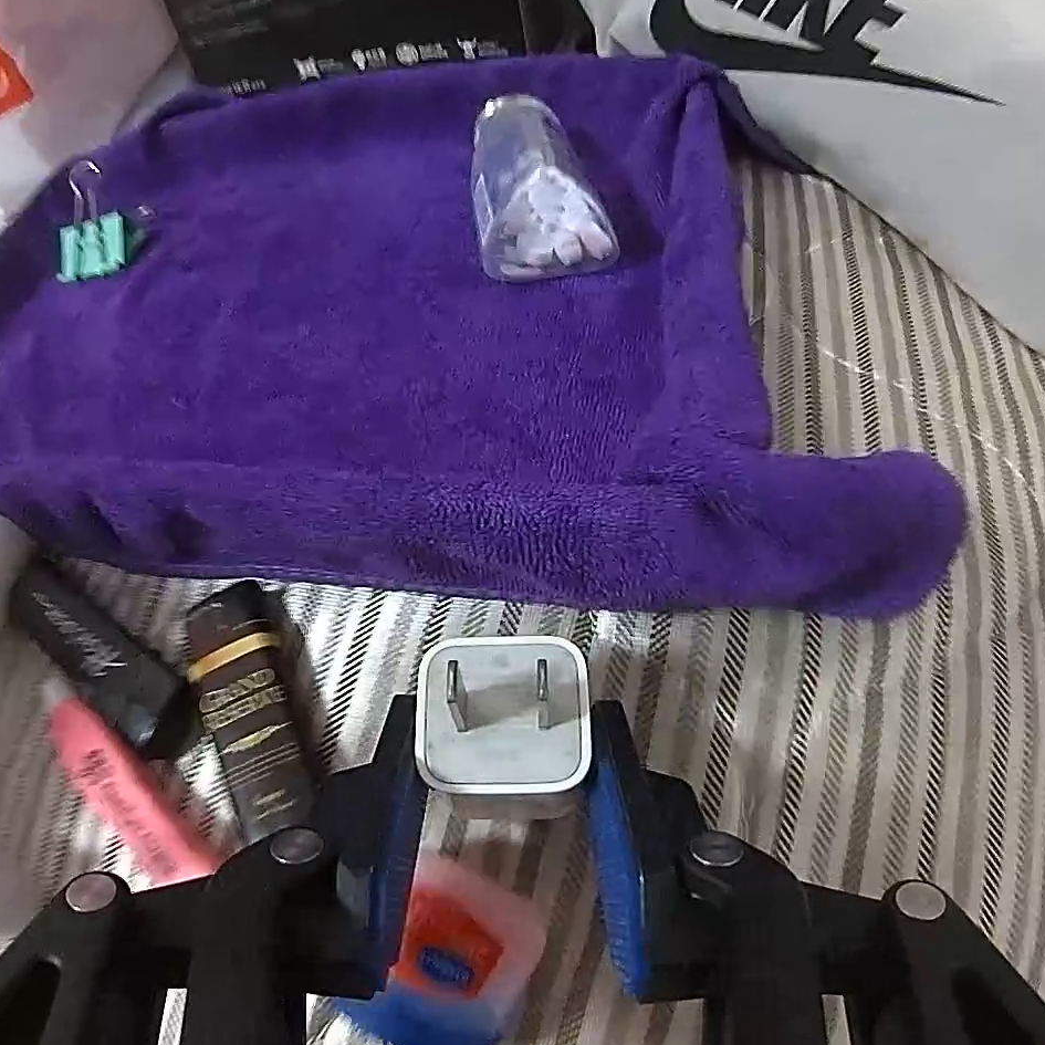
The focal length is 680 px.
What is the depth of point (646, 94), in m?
0.203
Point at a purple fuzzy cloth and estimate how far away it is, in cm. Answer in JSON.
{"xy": [305, 384], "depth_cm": 18.6}
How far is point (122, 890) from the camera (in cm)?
6.3
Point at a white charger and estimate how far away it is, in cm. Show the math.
Location: (502, 729)
Edges: (416, 728), (589, 728)
Span in pixels = 589 - 416 = 173 px
Physical span ≈ 2.8 cm
Depth = focal length × physical span / span in pixels = 680 × 2.8 / 173 = 11.0 cm
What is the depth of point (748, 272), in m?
0.190
